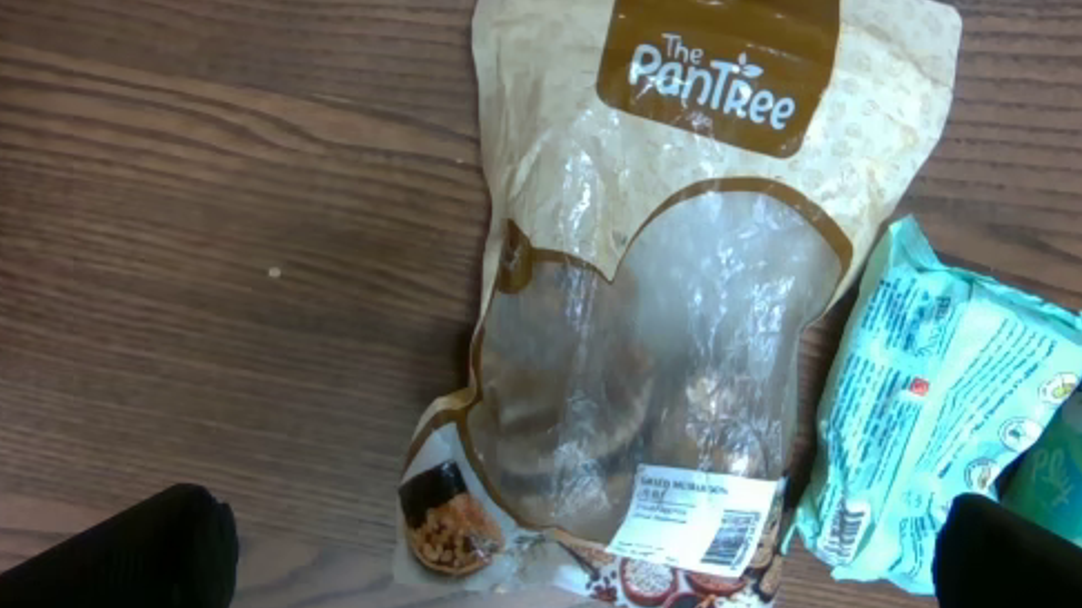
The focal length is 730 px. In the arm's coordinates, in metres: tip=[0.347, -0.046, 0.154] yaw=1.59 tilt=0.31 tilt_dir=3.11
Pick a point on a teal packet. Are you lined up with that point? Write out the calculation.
Teal packet: pixel (965, 357)
Going straight down, the gripper lands at: (565, 327)
Offset right in the picture ≈ 0.125 m
Offset up in the picture ≈ -0.010 m
Picture right, in the arm's axes = (cos(yaw), sin(yaw)) = (cos(1.59), sin(1.59)) = (-0.019, 1.000)
Picture up, in the arm's axes = (-sin(yaw), cos(yaw)) = (-1.000, -0.019)
Move = offset right × picture right + offset up × picture up = 0.125 × (-0.019, 1.000) + (-0.010) × (-1.000, -0.019) = (0.008, 0.125) m
Goal = tip + move = (0.347, -0.046) + (0.008, 0.125) = (0.355, 0.079) m
Distance to move = √(0.008² + 0.125²) = 0.125 m
Lined up (within 0.02 m)? 0.125 ≥ 0.02, so no
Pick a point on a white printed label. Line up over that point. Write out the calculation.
White printed label: pixel (693, 524)
Going straight down, the gripper lands at: (565, 327)
Offset right in the picture ≈ 0.042 m
Offset up in the picture ≈ -0.065 m
Picture right, in the arm's axes = (cos(yaw), sin(yaw)) = (cos(1.59), sin(1.59)) = (-0.019, 1.000)
Picture up, in the arm's axes = (-sin(yaw), cos(yaw)) = (-1.000, -0.019)
Move = offset right × picture right + offset up × picture up = 0.042 × (-0.019, 1.000) + (-0.065) × (-1.000, -0.019) = (0.064, 0.043) m
Goal = tip + move = (0.347, -0.046) + (0.064, 0.043) = (0.411, -0.003) m
Distance to move = √(0.064² + 0.043²) = 0.077 m
Lined up before the move (within 0.02 m)? 0.077 ≥ 0.02, so no
